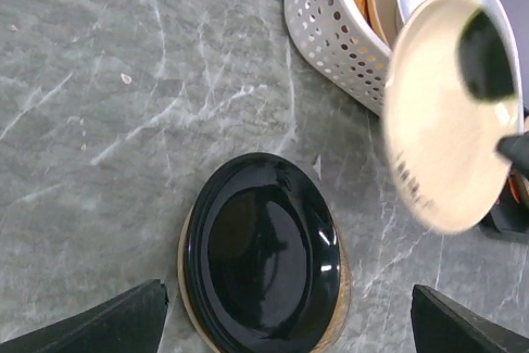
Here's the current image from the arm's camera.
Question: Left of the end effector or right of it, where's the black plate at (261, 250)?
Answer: Left

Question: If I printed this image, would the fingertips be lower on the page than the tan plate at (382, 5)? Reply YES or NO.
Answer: YES

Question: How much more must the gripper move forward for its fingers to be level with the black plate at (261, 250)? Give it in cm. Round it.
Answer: 11 cm

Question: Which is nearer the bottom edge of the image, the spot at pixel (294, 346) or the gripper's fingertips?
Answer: The spot at pixel (294, 346)

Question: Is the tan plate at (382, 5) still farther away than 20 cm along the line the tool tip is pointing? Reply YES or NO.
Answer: YES

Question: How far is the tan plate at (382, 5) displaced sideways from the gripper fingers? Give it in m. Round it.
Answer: Right: 0.07 m

